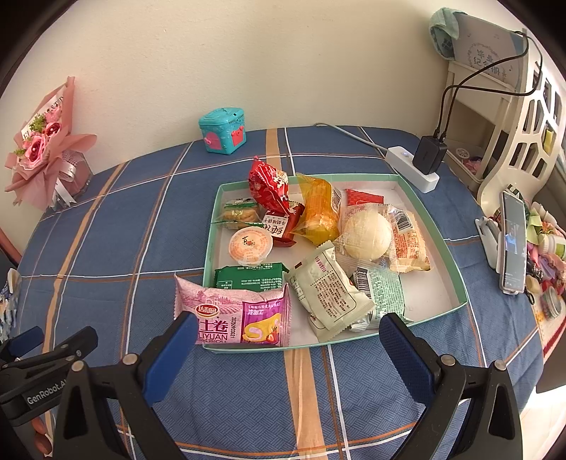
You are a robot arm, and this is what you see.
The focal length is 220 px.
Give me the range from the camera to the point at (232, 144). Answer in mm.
Close to 408 millimeters.
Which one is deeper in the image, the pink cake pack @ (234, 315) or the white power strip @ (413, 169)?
The white power strip.
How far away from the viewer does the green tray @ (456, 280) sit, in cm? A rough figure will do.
The depth is 21 centimeters.
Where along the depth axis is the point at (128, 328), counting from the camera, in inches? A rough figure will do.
Looks like 8 inches.
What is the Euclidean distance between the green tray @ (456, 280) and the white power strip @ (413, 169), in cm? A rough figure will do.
That's roughly 23 centimeters.
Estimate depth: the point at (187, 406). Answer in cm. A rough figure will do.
Somewhere near 16 centimeters.
